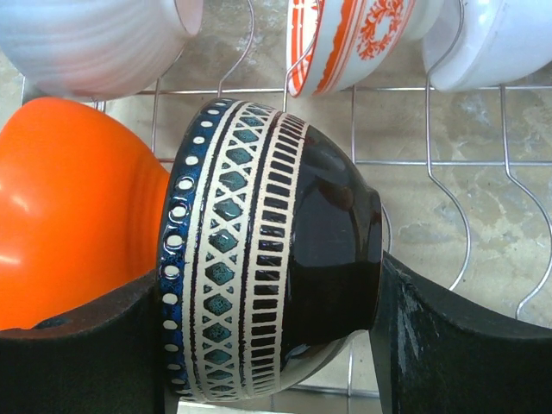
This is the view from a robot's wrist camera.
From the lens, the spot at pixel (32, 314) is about 13 centimeters away.
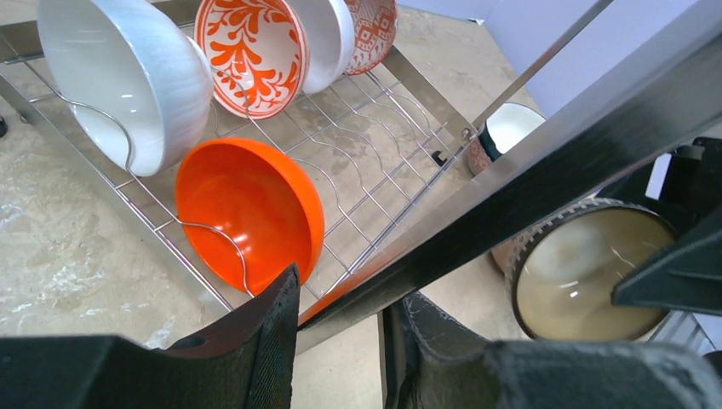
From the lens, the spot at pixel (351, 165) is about 44 centimeters away.
